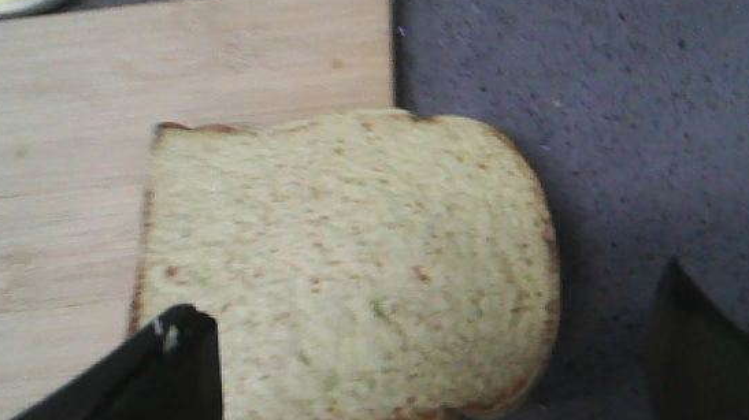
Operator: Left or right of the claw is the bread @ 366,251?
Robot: Left.
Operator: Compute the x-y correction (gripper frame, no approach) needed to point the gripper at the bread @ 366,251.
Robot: 0.020 m left, 0.039 m down.
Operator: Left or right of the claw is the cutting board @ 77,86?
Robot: Left.
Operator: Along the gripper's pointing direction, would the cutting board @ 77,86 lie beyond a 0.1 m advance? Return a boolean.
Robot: True
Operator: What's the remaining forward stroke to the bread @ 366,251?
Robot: About 0.108 m.
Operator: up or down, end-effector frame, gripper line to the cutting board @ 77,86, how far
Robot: 0.001 m up.
